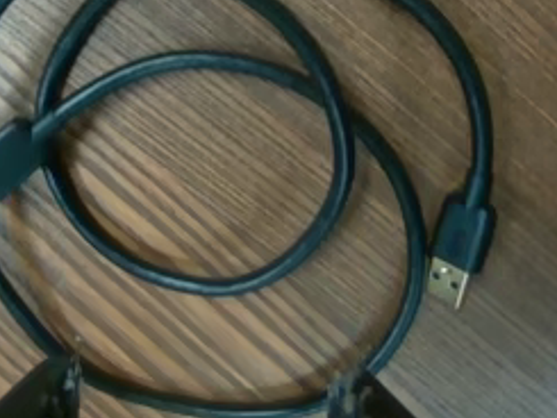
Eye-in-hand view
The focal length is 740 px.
**Question:** Could you tell me how far apart point 458,139 and point 185,278 really are?
a: 185 mm b: 91 mm
**Answer:** b: 91 mm

**Question:** Depth of point 421,289 from the viewer?
a: 501 mm b: 154 mm c: 228 mm d: 338 mm
**Answer:** c: 228 mm

**Question:** Find the distance between point 308,303 and the camera.
a: 232 mm b: 421 mm
**Answer:** a: 232 mm

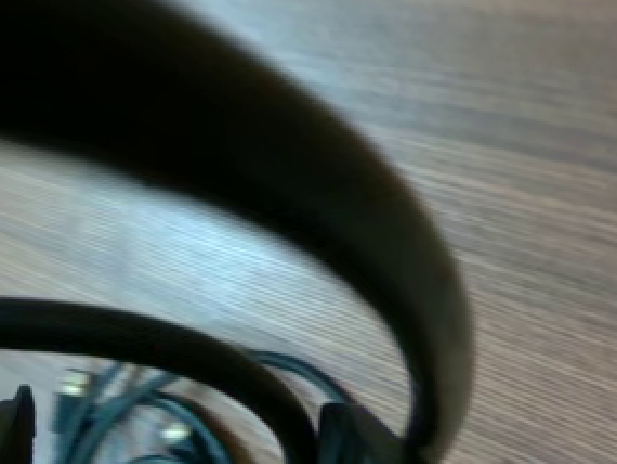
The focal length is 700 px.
**Question:** Could you tell me how far apart point 403,107 and point 613,72 really are?
a: 74 mm b: 41 mm
**Answer:** a: 74 mm

**Question:** Depth of point 613,72 from the viewer?
a: 266 mm b: 132 mm
**Answer:** a: 266 mm

**Question:** Find the distance between point 172,421 and the camera.
a: 90 mm b: 319 mm c: 170 mm d: 48 mm
**Answer:** b: 319 mm

